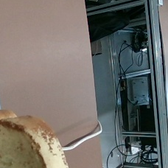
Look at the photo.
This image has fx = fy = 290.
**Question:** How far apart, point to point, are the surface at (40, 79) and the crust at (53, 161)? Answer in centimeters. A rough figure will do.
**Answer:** Around 50 cm.

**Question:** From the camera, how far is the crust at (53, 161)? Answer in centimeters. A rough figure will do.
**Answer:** It's about 15 cm away.

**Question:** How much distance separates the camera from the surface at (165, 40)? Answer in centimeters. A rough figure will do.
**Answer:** 139 cm.

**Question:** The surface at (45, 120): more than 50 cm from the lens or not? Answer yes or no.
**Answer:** Yes.

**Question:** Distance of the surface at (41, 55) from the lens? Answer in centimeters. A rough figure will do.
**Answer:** Roughly 64 cm.

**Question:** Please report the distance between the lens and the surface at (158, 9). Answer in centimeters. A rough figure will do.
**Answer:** Around 136 cm.

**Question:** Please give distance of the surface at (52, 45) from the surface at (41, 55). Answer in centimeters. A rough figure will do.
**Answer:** Best guess: 5 cm.

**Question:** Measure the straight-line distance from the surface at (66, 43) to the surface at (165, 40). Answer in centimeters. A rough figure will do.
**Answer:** Best guess: 80 cm.

